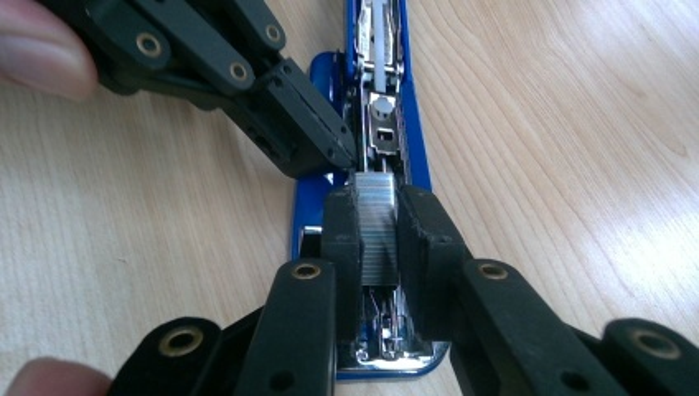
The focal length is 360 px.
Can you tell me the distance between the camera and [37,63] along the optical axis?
0.072 metres

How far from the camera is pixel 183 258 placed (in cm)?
12.6

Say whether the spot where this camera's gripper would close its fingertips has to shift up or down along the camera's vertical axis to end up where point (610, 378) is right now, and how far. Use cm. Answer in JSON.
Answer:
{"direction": "down", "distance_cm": 1.7}

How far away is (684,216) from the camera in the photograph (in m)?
0.188

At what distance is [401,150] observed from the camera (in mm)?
122

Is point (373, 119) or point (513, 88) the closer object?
point (373, 119)

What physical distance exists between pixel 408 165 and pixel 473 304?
0.207 feet

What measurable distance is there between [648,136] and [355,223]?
0.716ft

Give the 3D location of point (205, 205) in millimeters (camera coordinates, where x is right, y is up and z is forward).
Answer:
(-54, -3, 134)

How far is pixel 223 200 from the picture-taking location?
136 mm

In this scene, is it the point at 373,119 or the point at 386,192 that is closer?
the point at 386,192

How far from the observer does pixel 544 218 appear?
0.167 metres

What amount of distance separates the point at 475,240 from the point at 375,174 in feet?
0.256

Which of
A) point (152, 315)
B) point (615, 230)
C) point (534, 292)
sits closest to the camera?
point (534, 292)

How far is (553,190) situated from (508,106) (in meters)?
0.049

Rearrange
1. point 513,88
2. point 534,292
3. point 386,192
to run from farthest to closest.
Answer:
point 513,88 → point 386,192 → point 534,292

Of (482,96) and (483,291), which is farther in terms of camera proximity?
(482,96)

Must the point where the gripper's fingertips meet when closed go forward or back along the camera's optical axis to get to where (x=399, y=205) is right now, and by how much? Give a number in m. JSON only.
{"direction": "back", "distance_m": 0.022}

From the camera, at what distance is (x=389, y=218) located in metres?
0.093

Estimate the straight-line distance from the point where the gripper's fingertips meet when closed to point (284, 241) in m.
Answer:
0.042

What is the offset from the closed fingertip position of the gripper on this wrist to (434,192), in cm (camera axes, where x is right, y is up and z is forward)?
(2.9, 0.9, 4.7)

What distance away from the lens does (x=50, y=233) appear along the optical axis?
119mm

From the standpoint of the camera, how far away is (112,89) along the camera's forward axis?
0.088 metres

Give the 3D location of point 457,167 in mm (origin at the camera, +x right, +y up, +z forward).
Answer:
(51, 14, 167)

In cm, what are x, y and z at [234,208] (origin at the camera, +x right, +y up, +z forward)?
(-4.3, -0.4, 13.6)

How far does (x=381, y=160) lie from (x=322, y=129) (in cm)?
2.1

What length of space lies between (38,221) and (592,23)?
1.030ft
